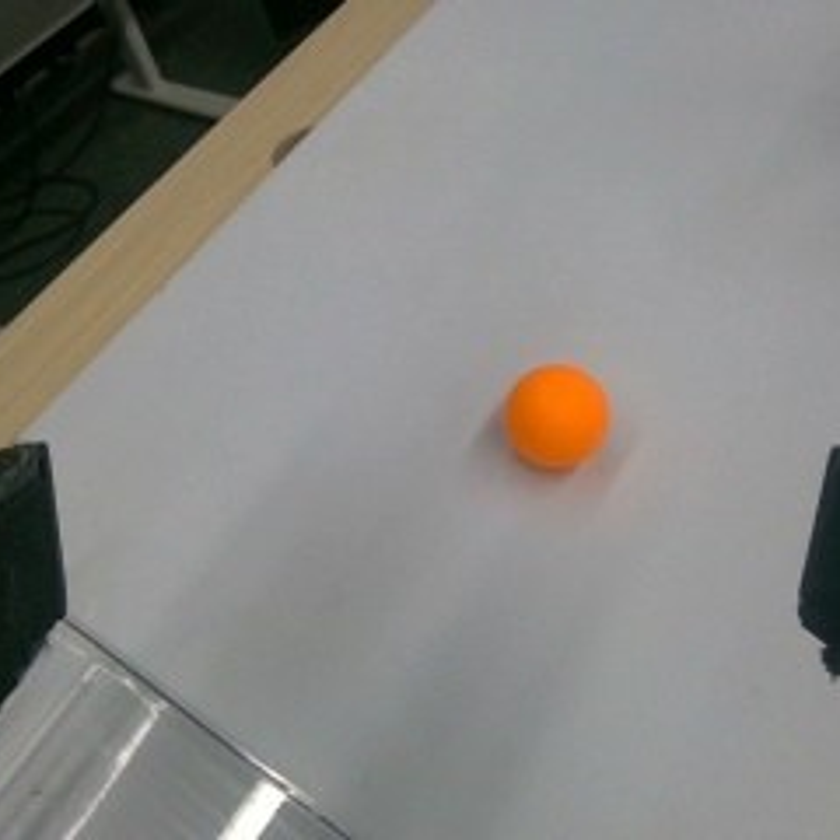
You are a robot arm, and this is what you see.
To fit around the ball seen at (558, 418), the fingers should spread 1.6 inches.
